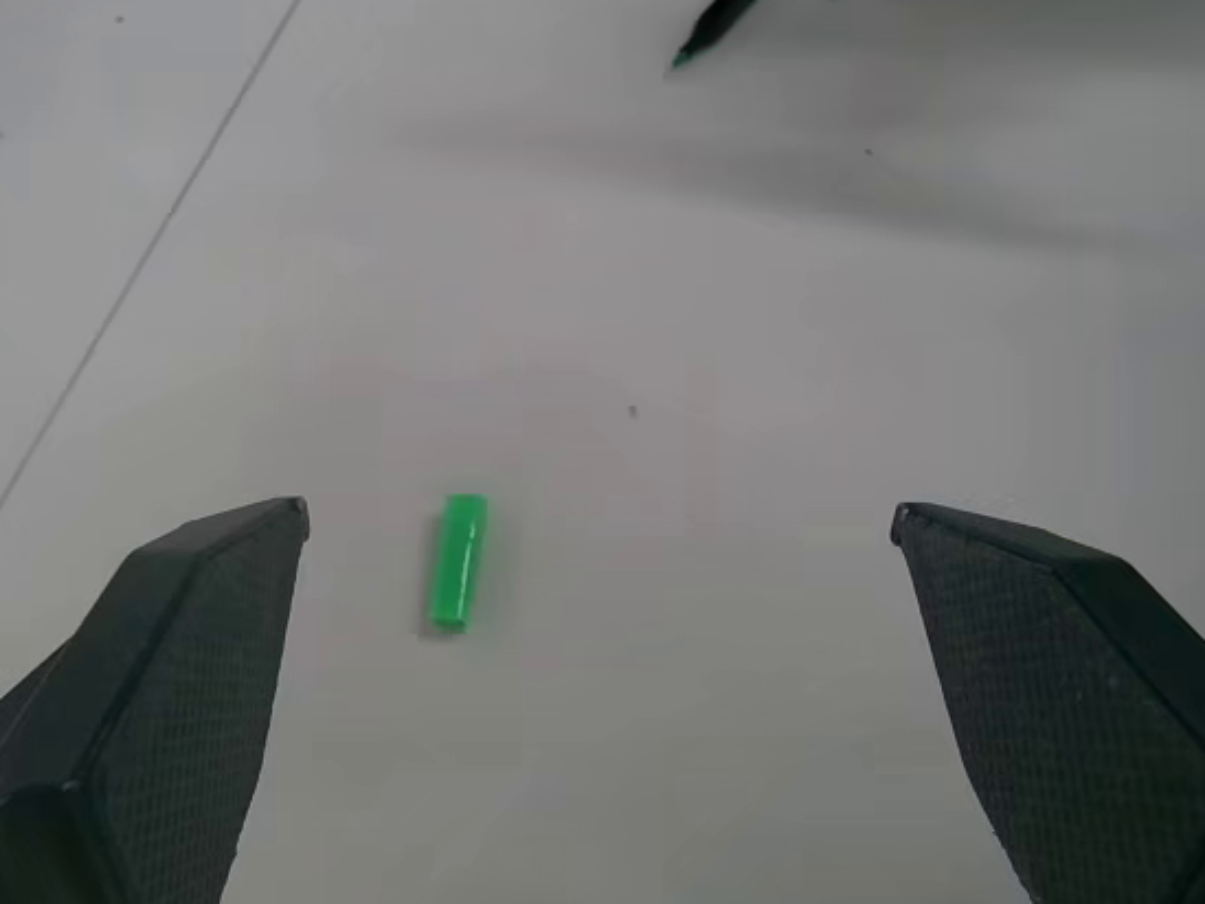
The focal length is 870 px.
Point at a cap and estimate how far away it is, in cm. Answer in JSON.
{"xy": [455, 562], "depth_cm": 20.2}
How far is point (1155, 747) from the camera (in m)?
0.062
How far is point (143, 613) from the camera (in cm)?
6.8
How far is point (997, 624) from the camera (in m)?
0.082
